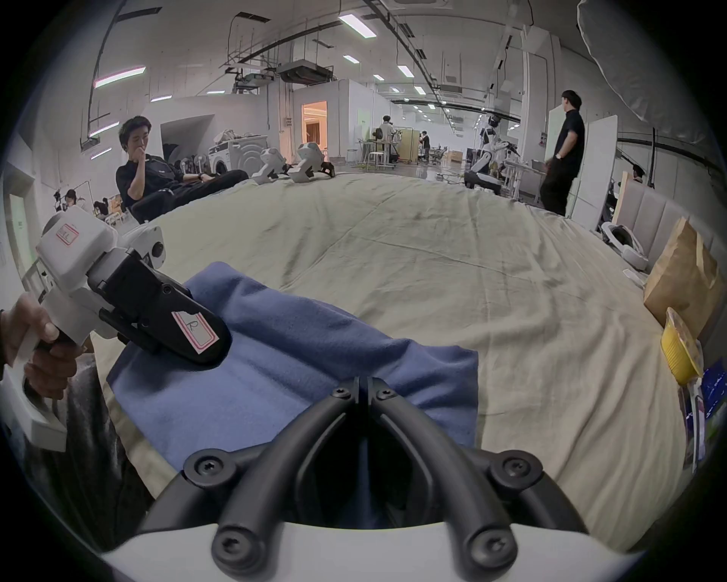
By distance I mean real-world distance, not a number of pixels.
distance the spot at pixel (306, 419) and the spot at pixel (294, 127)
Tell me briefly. Roughly 832.7 cm.
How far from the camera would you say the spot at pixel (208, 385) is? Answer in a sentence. It's roughly 12.0 cm from the lens.
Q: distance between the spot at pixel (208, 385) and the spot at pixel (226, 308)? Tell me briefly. Looks like 6.6 cm.
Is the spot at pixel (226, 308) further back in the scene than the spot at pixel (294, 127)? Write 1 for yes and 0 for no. 0
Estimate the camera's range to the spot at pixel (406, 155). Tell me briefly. Looks like 565.4 cm.
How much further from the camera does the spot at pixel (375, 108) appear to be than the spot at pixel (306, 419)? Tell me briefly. Estimated 513.3 cm.
